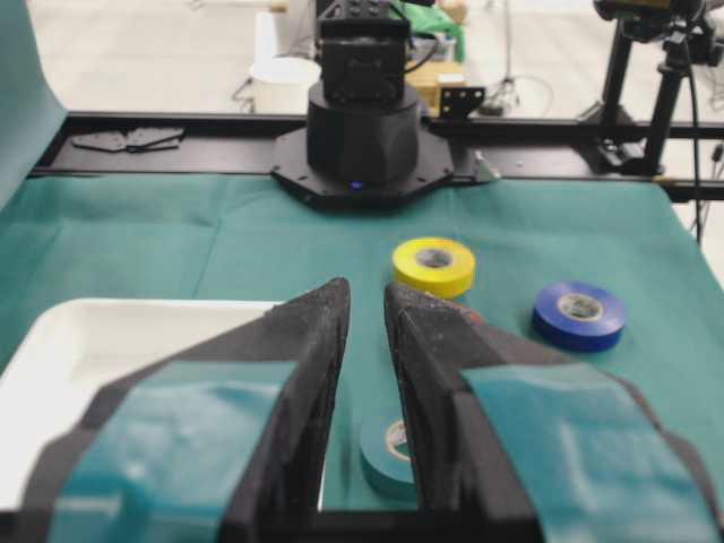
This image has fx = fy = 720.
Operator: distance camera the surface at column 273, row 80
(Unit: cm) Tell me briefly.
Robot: Depth: 227.6 cm.
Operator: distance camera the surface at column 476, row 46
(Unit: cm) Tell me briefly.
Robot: Depth: 353.0 cm.
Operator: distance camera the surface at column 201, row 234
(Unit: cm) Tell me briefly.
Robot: Depth: 71.1 cm.
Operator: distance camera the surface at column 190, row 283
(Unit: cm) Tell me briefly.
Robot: Depth: 64.3 cm.
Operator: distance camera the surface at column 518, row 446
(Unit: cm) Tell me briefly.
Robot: Depth: 7.7 cm.
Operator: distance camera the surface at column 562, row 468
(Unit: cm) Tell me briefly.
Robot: Depth: 7.3 cm.
